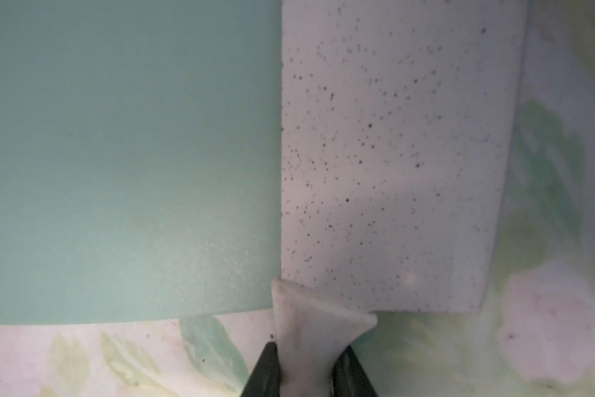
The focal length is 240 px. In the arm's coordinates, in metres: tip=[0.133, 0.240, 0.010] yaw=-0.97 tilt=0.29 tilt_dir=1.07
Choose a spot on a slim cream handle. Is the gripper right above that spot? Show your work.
Slim cream handle: pixel (304, 341)
Going straight down, the gripper lands at: (301, 348)
Offset right in the picture ~ 0.003 m
Offset up in the picture ~ 0.013 m
Picture right, in the arm's axes = (cos(yaw), sin(yaw)) = (cos(-0.97), sin(-0.97)) = (0.565, -0.825)
Picture up, in the arm's axes = (-sin(yaw), cos(yaw)) = (0.825, 0.565)
Move = offset right * picture right + offset up * picture up = 0.003 * (0.565, -0.825) + 0.013 * (0.825, 0.565) = (0.012, 0.005) m
New position = tip + move = (0.133, 0.240) + (0.012, 0.005) = (0.145, 0.245) m
Distance to move = sqrt(0.012**2 + 0.005**2) = 0.013 m
Lined up (within 0.02 m)? 0.013 < 0.02, so yes
